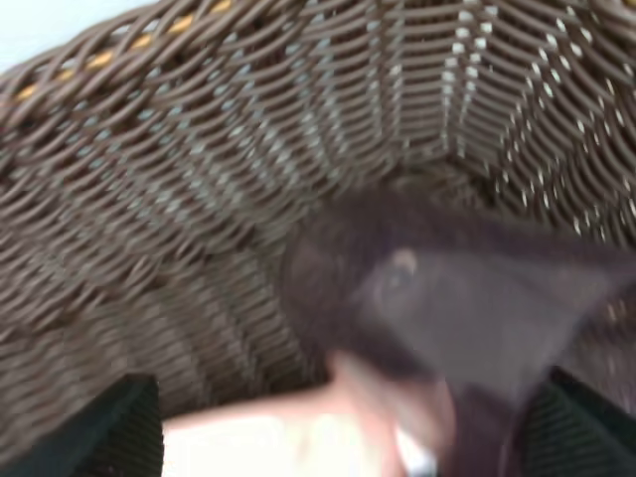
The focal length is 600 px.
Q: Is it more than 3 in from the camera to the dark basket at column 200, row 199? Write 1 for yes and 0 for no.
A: 1
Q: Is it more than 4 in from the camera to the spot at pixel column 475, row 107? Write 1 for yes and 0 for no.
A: 1
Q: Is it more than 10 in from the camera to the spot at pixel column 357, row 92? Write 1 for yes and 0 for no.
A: 0
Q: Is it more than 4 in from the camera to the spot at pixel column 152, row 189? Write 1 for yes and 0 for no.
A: 1
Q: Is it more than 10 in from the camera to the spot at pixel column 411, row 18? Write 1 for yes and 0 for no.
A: 0
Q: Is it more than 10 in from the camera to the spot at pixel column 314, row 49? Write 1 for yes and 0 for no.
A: 0
